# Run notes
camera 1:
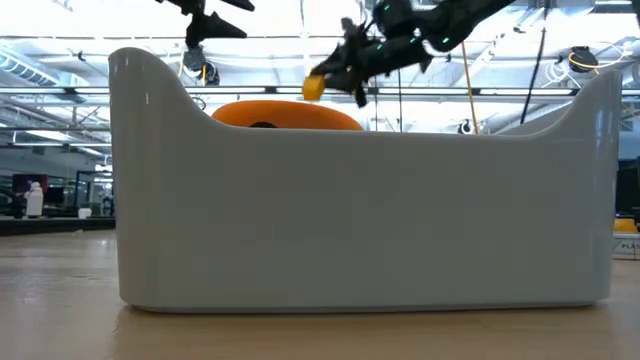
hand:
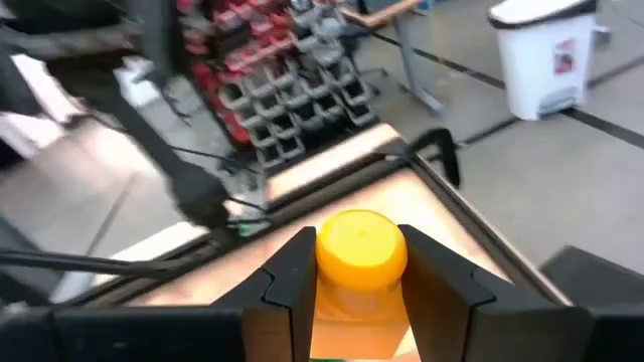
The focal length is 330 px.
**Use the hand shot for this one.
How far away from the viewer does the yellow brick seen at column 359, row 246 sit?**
9 centimetres.

